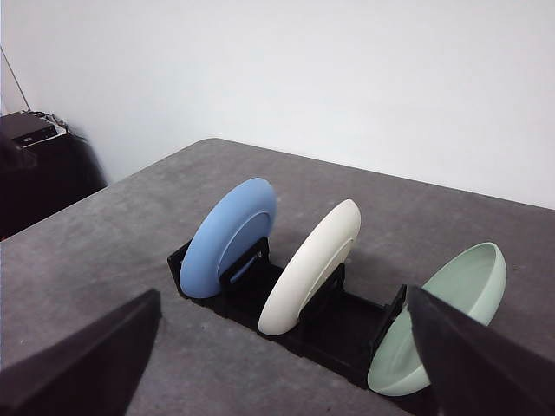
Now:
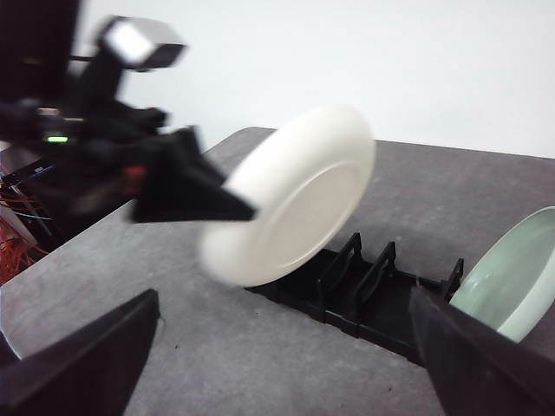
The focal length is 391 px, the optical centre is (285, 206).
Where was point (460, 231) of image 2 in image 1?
[405, 258]
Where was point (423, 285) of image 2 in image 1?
[369, 307]
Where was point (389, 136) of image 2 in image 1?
[348, 161]
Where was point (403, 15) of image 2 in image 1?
[369, 49]
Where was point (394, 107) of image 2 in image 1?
[354, 135]
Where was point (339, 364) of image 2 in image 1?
[281, 382]
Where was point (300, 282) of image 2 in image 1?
[249, 298]
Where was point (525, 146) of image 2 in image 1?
[469, 183]
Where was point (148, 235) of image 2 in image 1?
[95, 239]
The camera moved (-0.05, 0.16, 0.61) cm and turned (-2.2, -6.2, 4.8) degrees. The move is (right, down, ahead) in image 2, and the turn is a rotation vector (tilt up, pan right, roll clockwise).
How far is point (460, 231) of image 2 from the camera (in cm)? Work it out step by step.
In image 1: (405, 258)
Lens distortion: small
With the camera's turn undone = (405, 258) rotated by (2.2, 6.2, -4.8) degrees = (456, 232)
Disparity in x = 456 - 460 = -4 px, too small to triangulate
Depth by eye: about 60.8 cm
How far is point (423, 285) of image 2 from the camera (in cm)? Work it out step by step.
In image 1: (369, 307)
Lens distortion: small
With the camera's turn undone = (369, 307) rotated by (2.2, 6.2, -4.8) degrees = (421, 285)
Disparity in x = 421 - 423 = -2 px, too small to triangulate
Depth by eye: about 53.4 cm
